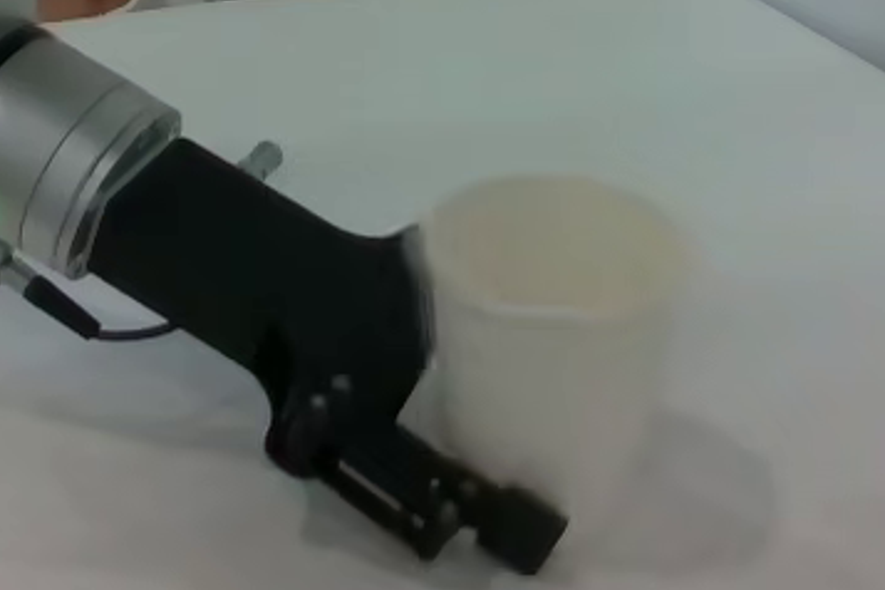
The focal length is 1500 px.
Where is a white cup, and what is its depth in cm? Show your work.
Location: (554, 271)
Opposite edges: (543, 177), (585, 541)
Size in pixels = √((585 - 543)² + (541 - 177)²) = 366 px
True size ≈ 9.9 cm
Depth = focal length × true size / size in pixels = 1500 × 9.9 / 366 = 40.6 cm
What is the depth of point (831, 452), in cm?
44.0
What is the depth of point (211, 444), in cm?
44.5
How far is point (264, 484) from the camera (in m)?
0.428
